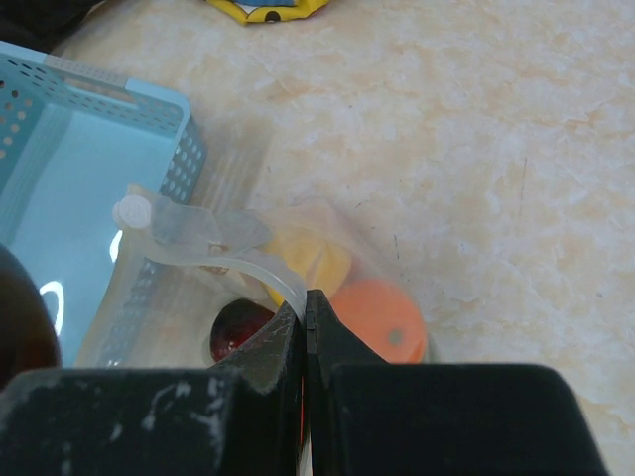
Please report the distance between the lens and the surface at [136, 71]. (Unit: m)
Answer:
0.431 m
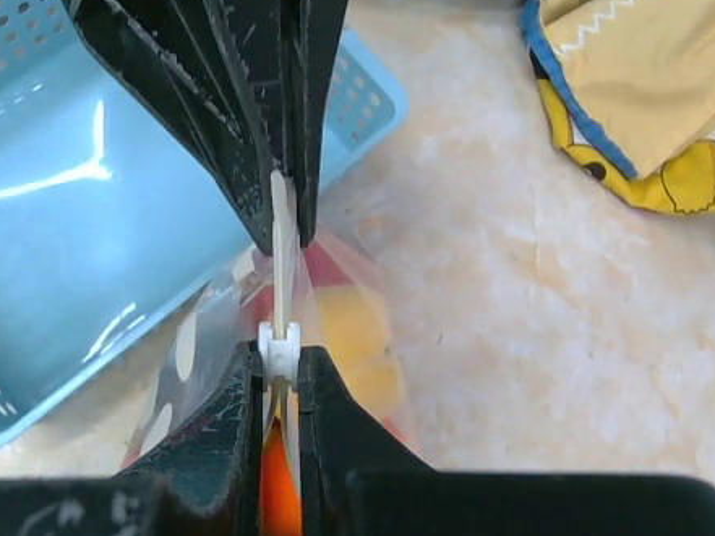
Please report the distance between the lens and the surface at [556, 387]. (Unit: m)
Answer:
0.443 m
